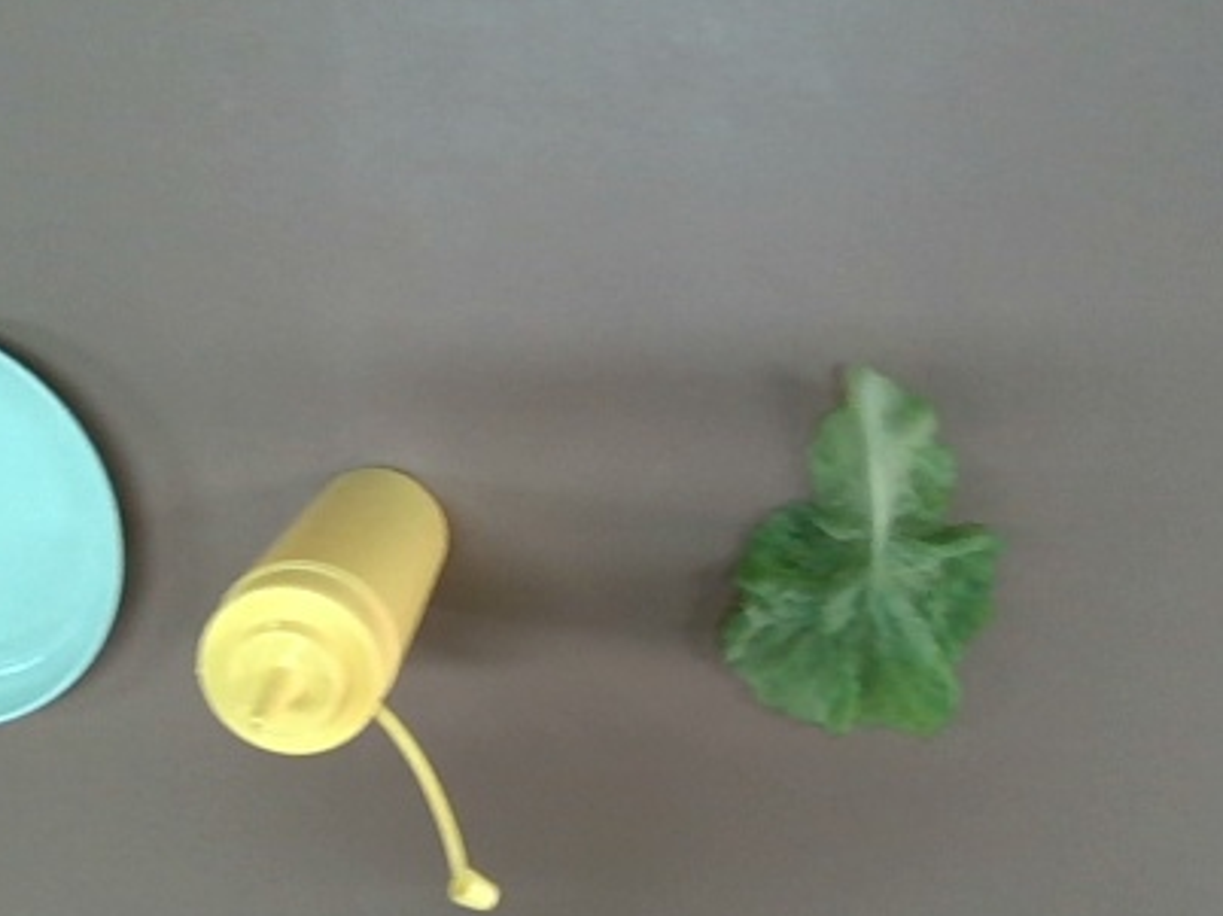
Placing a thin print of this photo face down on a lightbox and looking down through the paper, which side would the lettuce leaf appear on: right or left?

left

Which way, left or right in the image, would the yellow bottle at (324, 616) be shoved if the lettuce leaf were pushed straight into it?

left

